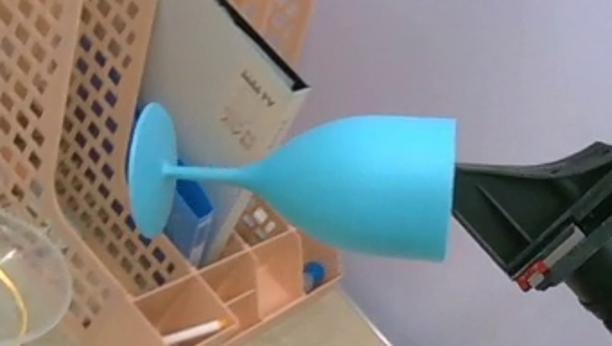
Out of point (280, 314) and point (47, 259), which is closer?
point (47, 259)

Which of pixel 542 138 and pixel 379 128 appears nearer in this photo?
pixel 379 128

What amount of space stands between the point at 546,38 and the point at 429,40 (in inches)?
5.51

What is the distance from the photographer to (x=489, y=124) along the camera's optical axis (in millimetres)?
886

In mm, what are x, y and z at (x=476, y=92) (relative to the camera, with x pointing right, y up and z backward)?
(198, 93, -889)

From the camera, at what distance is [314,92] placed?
3.323ft

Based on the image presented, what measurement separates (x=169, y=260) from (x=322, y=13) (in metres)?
0.395

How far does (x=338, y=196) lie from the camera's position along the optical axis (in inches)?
15.92

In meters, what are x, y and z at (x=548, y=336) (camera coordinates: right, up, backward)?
(0.297, -0.199, -0.901)

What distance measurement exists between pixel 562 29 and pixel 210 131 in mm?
396

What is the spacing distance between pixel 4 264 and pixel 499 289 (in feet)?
2.339

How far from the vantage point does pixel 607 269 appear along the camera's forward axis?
1.428 ft

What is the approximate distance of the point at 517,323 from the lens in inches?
35.93

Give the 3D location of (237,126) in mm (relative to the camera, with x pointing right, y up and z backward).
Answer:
(-53, 37, -668)

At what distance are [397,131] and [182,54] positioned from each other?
1.069ft

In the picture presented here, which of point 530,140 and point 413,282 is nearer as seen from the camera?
point 530,140

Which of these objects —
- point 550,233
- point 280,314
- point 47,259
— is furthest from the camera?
point 280,314

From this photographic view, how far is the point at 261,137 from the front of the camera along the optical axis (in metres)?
0.656

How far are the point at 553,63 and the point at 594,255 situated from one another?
0.442m

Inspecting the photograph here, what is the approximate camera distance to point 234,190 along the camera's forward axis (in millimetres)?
702

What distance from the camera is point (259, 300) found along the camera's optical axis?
80.3 centimetres

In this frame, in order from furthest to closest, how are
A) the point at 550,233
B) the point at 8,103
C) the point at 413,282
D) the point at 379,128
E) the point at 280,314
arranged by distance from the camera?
the point at 413,282 → the point at 280,314 → the point at 8,103 → the point at 550,233 → the point at 379,128

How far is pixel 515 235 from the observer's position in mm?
450
